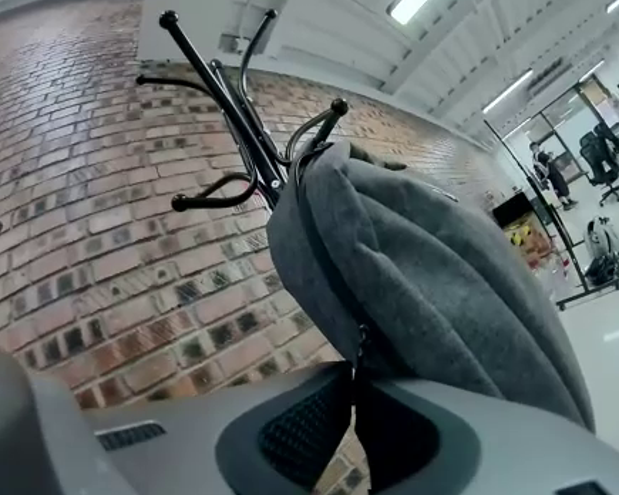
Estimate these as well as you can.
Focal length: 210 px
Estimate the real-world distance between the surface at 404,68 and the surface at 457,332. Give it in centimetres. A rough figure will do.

264 cm

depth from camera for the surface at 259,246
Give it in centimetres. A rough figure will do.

59 cm

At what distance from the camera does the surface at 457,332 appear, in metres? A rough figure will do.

0.08 m

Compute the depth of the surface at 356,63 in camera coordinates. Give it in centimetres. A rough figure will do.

158 cm

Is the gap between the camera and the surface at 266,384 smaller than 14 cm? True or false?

true

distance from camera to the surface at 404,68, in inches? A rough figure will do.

68 in

